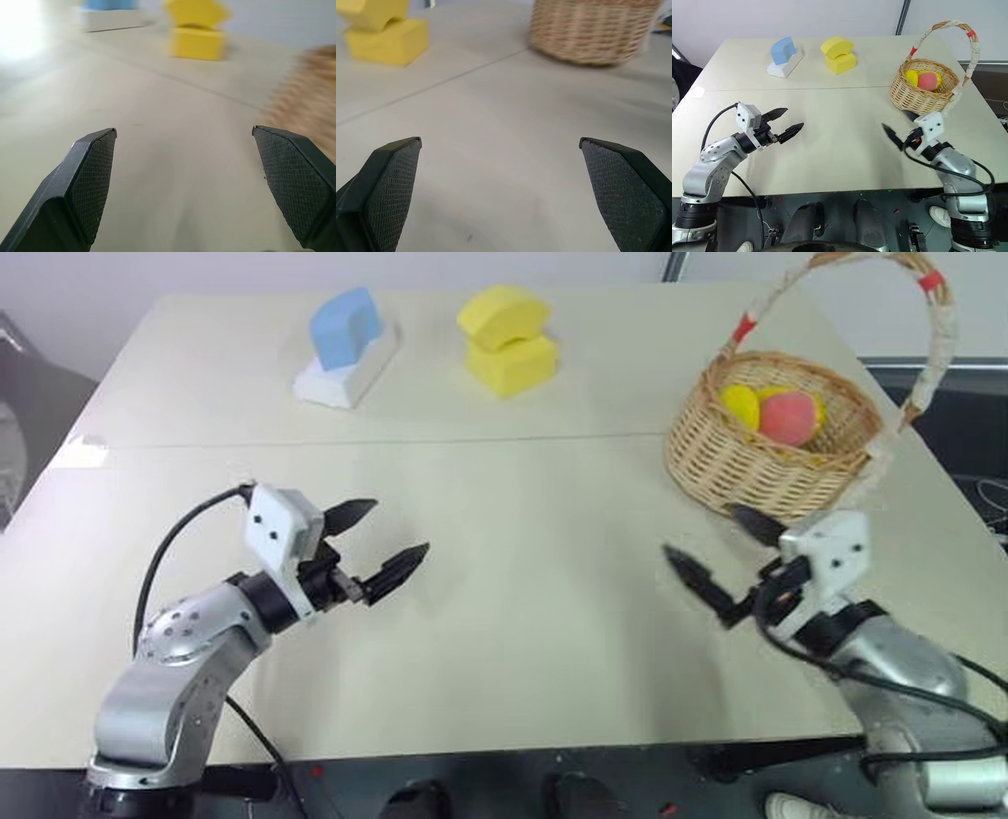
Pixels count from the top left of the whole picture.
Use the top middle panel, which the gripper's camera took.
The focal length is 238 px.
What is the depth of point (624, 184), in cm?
7.4
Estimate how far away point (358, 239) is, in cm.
6.0
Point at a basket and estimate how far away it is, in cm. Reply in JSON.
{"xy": [594, 29], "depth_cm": 35.1}
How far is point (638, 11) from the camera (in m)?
0.335
